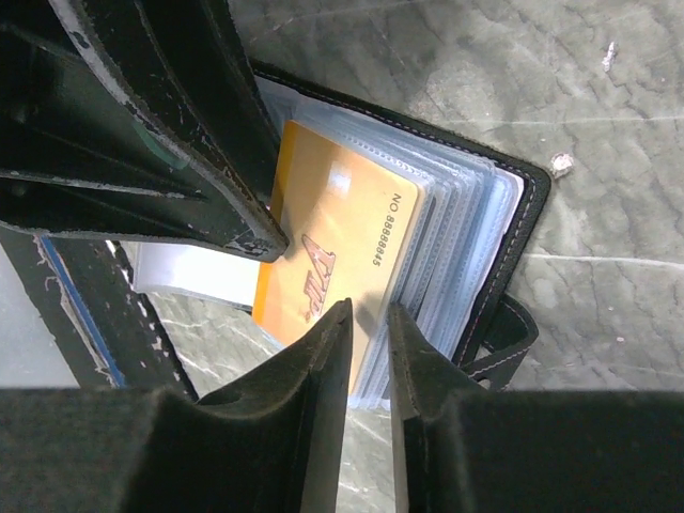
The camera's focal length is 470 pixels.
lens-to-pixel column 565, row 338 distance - 142 millimetres
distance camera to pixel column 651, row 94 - 109 millimetres
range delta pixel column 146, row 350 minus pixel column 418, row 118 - 138 millimetres
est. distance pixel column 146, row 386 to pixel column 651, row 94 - 299 millimetres
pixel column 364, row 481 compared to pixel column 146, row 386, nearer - pixel column 364, row 481
